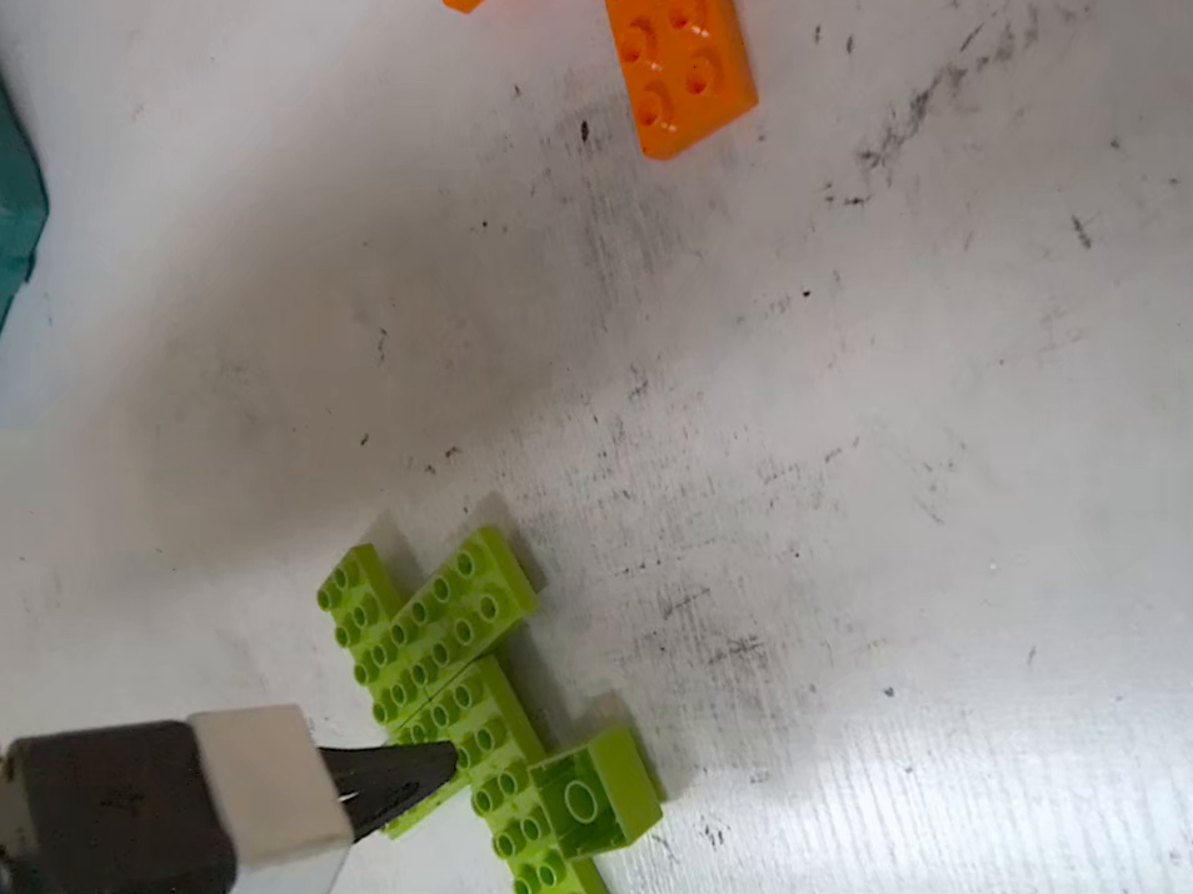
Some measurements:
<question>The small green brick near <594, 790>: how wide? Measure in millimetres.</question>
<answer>38 mm</answer>
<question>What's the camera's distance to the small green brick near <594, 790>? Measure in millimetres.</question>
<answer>269 mm</answer>
